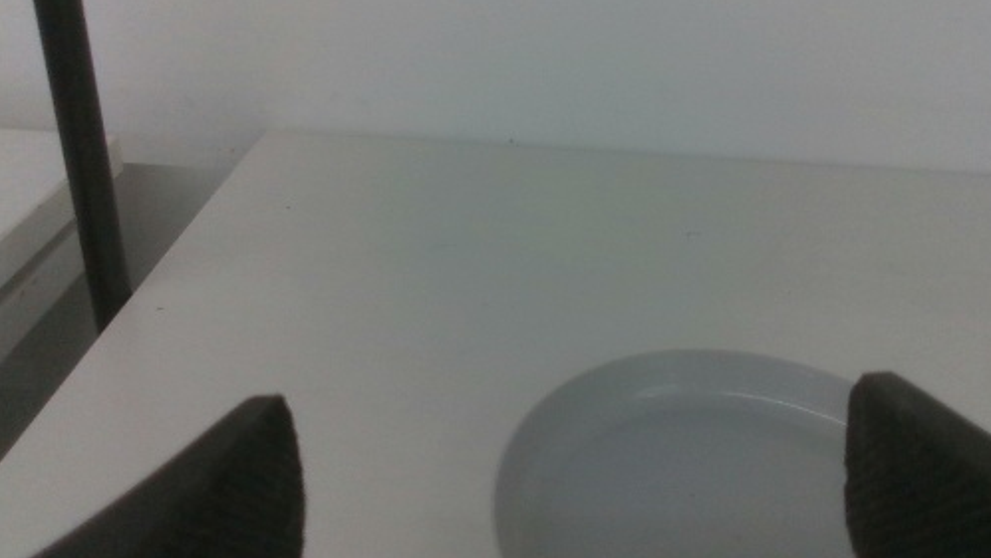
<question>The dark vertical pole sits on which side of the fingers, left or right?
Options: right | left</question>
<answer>left</answer>
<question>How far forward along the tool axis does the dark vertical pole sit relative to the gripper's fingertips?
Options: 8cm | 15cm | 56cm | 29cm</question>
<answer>29cm</answer>
